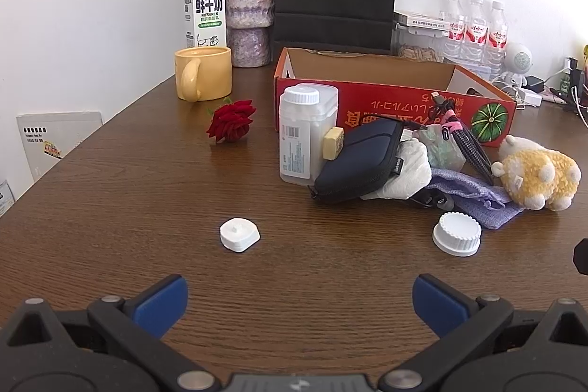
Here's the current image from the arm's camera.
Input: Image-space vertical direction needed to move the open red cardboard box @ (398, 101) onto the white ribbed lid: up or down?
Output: down
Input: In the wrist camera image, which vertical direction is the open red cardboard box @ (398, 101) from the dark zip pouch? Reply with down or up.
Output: up
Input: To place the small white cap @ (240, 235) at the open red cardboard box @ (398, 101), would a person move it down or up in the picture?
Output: up
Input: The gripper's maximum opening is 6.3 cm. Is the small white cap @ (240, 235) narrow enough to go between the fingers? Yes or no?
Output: yes
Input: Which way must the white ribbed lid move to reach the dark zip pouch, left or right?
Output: left
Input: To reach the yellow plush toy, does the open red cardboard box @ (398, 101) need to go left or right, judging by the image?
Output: right
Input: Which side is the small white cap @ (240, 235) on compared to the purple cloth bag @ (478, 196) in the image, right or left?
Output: left
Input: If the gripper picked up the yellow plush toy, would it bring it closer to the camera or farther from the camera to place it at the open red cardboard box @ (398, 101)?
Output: farther
